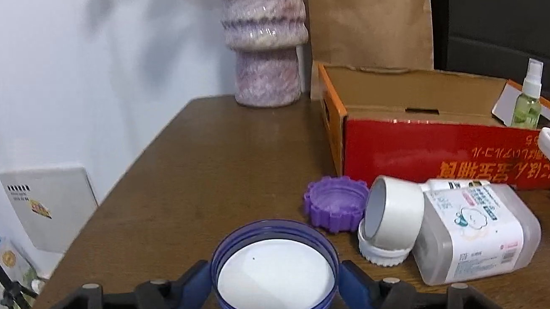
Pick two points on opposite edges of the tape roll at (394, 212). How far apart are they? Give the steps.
True size ≈ 4.5 cm
Edge pixels: (385, 249), (401, 179)
Size in the image = √((401 − 385)² + (249 − 179)²) = 72 px
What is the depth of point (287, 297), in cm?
14.0
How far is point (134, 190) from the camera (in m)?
0.301
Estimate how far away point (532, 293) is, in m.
0.157
